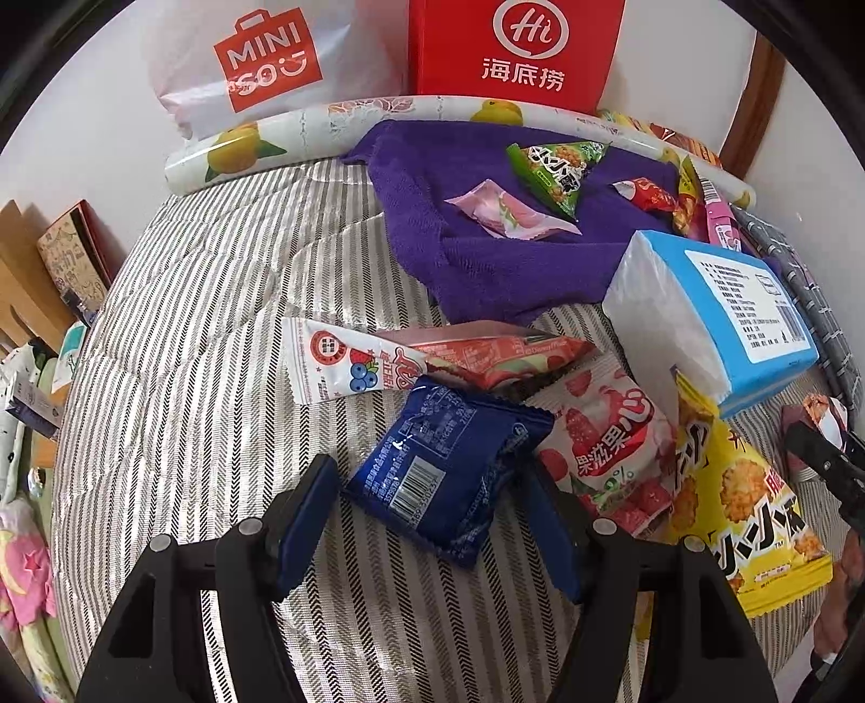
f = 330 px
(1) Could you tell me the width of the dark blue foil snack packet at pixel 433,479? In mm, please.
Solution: Around 43 millimeters
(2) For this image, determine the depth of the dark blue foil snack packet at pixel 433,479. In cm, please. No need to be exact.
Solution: Around 10 centimeters
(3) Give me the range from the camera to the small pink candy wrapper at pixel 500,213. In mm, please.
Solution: Around 161 millimeters
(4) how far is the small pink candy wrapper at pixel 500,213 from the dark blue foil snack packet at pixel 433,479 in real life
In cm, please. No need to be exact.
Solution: Around 14 centimeters
